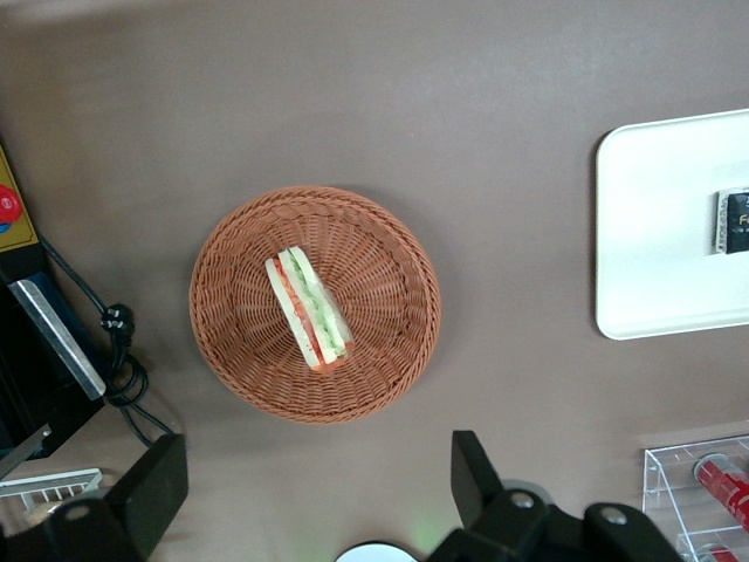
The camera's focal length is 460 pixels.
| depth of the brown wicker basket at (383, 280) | 22.1 in. |
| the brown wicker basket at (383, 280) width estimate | 11.4 in. |
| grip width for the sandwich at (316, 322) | 2.3 in. |
